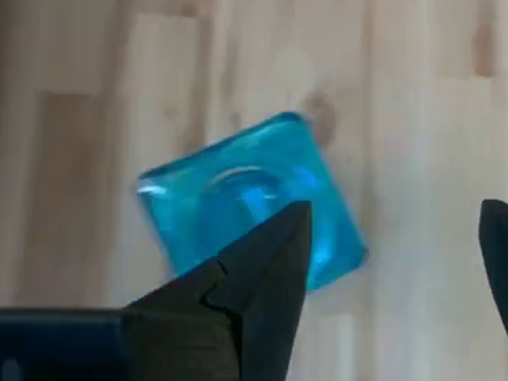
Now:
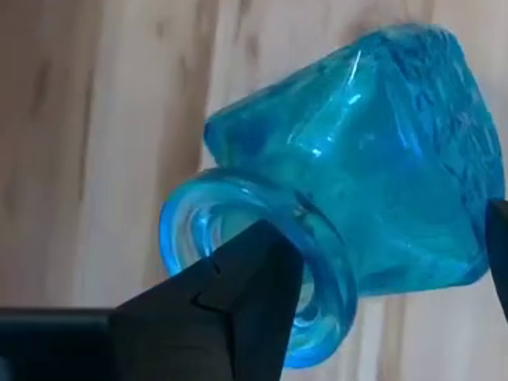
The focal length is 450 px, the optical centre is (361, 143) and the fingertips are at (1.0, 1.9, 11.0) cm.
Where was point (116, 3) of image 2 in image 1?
[134, 97]
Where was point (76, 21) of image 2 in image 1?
[105, 112]
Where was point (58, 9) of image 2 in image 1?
[94, 104]
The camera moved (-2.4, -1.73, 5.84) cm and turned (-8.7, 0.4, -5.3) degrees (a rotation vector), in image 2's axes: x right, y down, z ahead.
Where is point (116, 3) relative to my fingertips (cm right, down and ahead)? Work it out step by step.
In image 1: (134, 97)
Lens distortion: small
Corrected for the turn = (134, 97) rotated by (8.7, -0.4, 5.3) degrees = (131, 4)
Disparity in x = 131 - 116 = 15 px
Pixels from centre = 131 - 361 = -230 px
Depth = (focal length * move right - pixels from centre * move ahead) / disparity = (450 * (-2.4) - (-230) * 5.84) / 15 = (-1080 - (-1343.2)) / 15 = 263.2 / 15 = 17.5 cm
Right of the camera = (x - centre x) * depth / focal length = (116 - 361) * 17.5 / 450 = -9.5 cm
Down from the camera = (y - centre y) * depth / focal length = (3 - 143) * 17.5 / 450 = -5.4 cm
Offset = (right, down, depth) - fingertips = (-9.5, -5.4, 17.5) - (1.0, 1.9, 11.0) = (-10.5, -7.3, 6.5) cm
Would closing now pinch that exact spot? no
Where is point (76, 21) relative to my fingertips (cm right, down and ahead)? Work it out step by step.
In image 1: (105, 112)
Lens distortion: small
Corrected for the turn = (105, 112) rotated by (8.7, -0.4, 5.3) degrees = (101, 17)
Disparity in x = 101 - 76 = 25 px
Pixels from centre = 101 - 361 = -260 px
Depth = (focal length * move right - pixels from centre * move ahead) / disparity = (450 * (-2.4) - (-260) * 5.84) / 25 = (-1080 - (-1518.4)) / 25 = 438.4 / 25 = 17.5 cm
Right of the camera ≈ -11.2 cm
Down from the camera ≈ -4.8 cm
Offset = (right, down, depth) - fingertips = (-11.2, -4.8, 17.5) - (1.0, 1.9, 11.0) = (-12.2, -6.7, 6.5) cm
Would closing now pinch that exact spot? no
